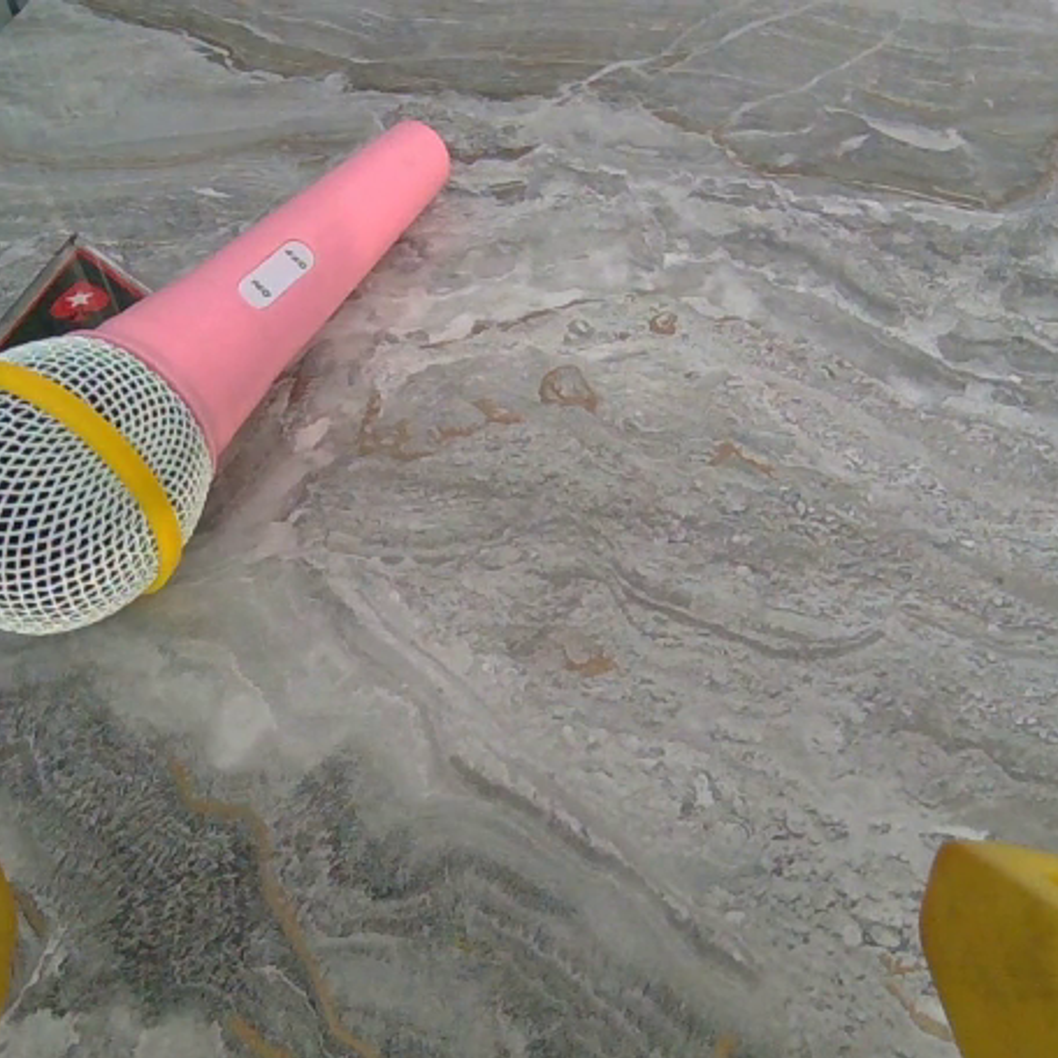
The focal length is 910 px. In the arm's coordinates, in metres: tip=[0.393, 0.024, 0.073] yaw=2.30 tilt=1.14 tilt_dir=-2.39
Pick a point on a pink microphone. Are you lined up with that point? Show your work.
Pink microphone: at (254, 305)
Spot straight below the gripper: (474, 1028)
Gap right in the image ≈ -0.044 m
Gap up in the image ≈ 0.133 m
Image right, in the arm's axes = (cos(yaw), sin(yaw)) = (cos(2.30), sin(2.30)) = (-0.666, 0.746)
Image up, in the arm's axes = (-sin(yaw), cos(yaw)) = (-0.746, -0.666)
Move = gap right · image right + gap up · image up = -0.044 · (-0.666, 0.746) + 0.133 · (-0.746, -0.666) = (-0.070, -0.121) m
New position = tip + move = (0.393, 0.024) + (-0.070, -0.121) = (0.323, -0.097) m
Length of the move = √((-0.070)² + (-0.121)²) = 0.140 m
Lined up (within 0.02 m)? 0.140 ≥ 0.02, so no
